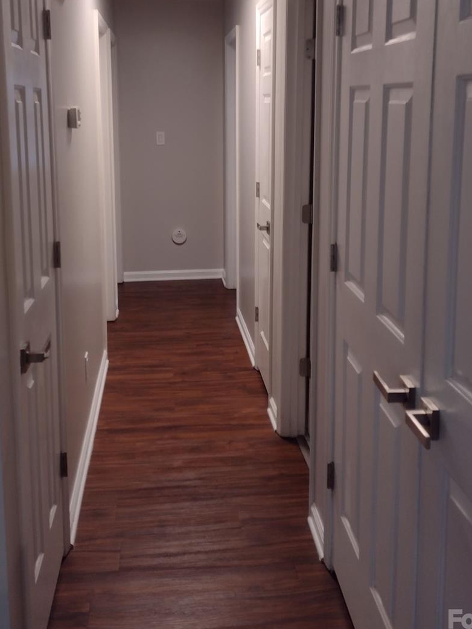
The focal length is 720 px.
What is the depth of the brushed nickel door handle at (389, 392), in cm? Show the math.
Edge pixels: (372, 379), (416, 388)
Physical size ≈ 10.5 cm
Size in pixels = sqrt((416 - 372)^2 + (388 - 379)^2) = 45 px
Distance = focal length * physical size / size in pixels = 720 * 10.5 / 45 = 168.0 cm
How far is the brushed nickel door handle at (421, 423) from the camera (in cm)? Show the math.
Edge pixels: (413, 408), (438, 440)
Physical size ≈ 8.3 cm
Size in pixels = sqrt((438 - 413)^2 + (440 - 408)^2) = 41 px
Distance = focal length * physical size / size in pixels = 720 * 8.3 / 41 = 145.8 cm
